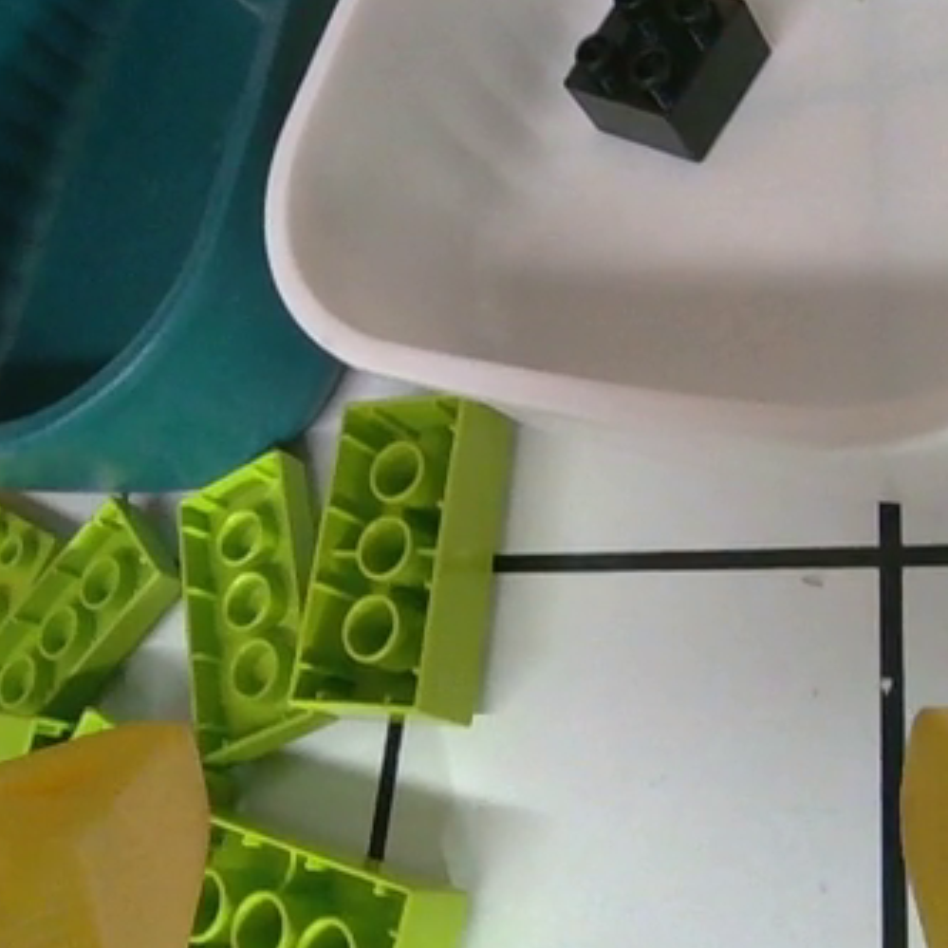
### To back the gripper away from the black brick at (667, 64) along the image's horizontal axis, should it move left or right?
Left.

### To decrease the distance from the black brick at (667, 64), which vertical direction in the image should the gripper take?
Up.

